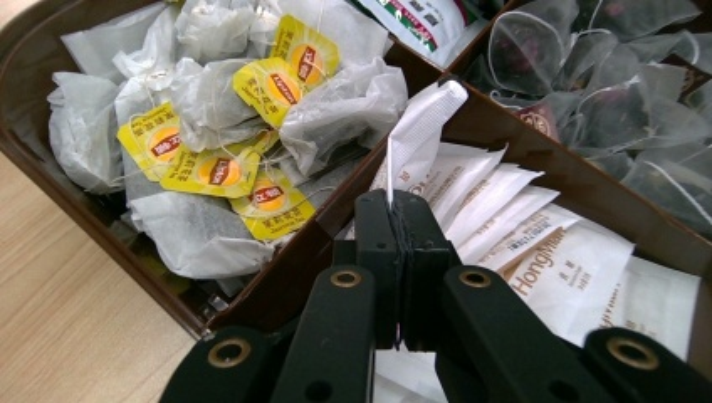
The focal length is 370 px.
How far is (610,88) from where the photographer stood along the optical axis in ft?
0.49

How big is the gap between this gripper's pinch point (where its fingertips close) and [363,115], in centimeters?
4.5

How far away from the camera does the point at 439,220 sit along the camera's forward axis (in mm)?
137

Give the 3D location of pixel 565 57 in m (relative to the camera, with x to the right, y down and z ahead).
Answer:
(0.097, -0.067, 0.167)

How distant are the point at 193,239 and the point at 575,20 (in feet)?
0.67

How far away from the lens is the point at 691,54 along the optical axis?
0.496 feet

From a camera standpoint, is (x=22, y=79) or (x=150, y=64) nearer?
(x=22, y=79)

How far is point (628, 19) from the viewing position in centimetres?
17.2

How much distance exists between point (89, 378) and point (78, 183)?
7.8 cm

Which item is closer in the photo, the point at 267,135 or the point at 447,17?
the point at 267,135

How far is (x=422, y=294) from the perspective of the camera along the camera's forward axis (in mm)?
81

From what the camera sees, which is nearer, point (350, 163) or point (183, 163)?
point (183, 163)

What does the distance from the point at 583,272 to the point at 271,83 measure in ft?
0.45

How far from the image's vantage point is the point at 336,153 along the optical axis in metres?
0.15

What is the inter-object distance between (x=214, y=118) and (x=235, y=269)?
5.5cm

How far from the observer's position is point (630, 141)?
0.498 feet

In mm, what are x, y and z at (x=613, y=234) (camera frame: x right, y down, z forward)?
(103, 13, 145)

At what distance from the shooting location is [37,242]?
0.532 ft

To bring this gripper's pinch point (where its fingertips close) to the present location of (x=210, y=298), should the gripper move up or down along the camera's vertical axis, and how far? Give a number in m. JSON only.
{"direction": "down", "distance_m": 0.024}

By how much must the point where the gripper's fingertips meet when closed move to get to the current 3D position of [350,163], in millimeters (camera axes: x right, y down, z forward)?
(-12, -24, 46)

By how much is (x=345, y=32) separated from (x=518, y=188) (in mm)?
92

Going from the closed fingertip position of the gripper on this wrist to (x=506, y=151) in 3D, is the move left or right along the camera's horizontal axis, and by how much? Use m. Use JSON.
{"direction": "right", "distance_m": 0.054}

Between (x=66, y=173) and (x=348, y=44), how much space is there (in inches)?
4.62

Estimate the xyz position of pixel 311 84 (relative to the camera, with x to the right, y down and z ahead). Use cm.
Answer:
(-1.9, -5.0, 15.6)

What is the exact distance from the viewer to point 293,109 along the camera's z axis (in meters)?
0.13
